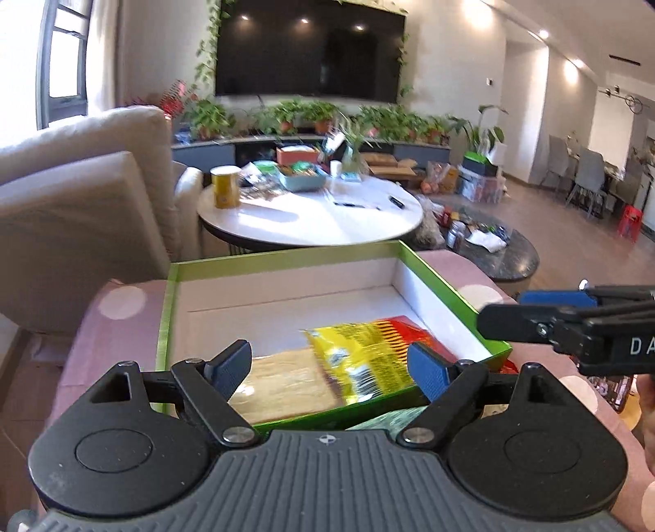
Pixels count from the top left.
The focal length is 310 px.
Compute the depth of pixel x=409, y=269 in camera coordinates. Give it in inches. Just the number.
14.6
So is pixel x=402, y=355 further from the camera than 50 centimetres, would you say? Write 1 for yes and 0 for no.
0
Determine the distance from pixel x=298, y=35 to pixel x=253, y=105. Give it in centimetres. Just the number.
69.1
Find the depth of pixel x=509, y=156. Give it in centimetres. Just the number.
350.2
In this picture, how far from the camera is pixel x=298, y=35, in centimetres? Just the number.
184.9
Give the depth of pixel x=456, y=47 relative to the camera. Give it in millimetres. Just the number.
2232
